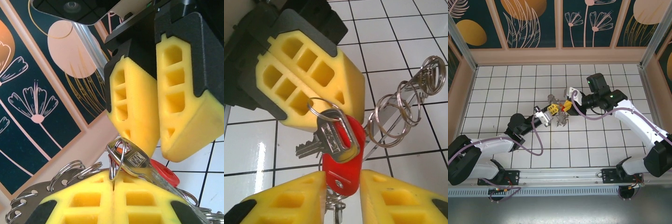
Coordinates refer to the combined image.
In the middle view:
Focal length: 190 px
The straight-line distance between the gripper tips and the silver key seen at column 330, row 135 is 1 inch.
